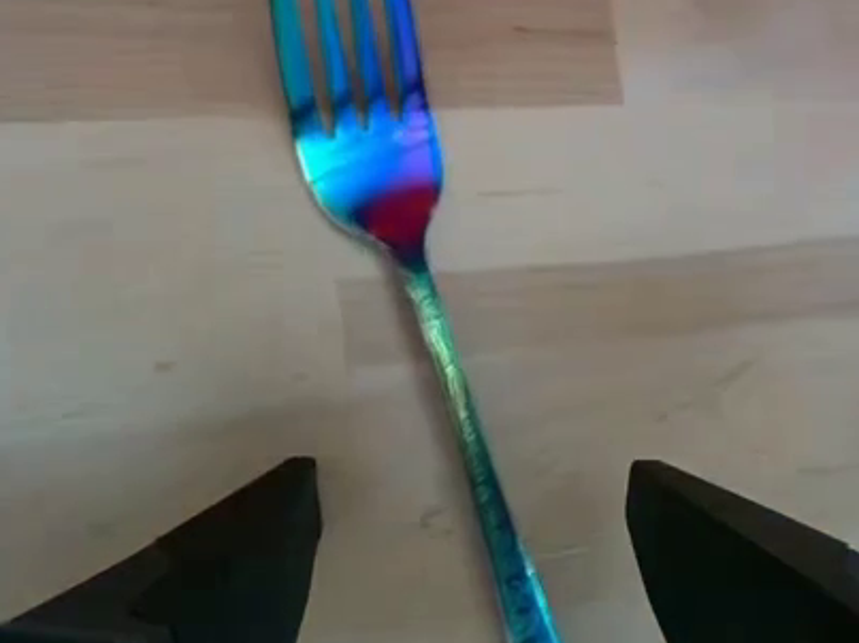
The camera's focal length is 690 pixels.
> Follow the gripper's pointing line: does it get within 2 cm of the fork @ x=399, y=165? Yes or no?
No.
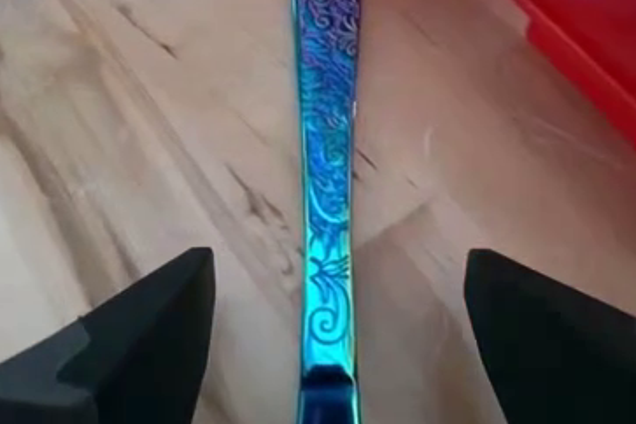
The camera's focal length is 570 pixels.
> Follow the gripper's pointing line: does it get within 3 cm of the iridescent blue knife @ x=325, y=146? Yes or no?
Yes.
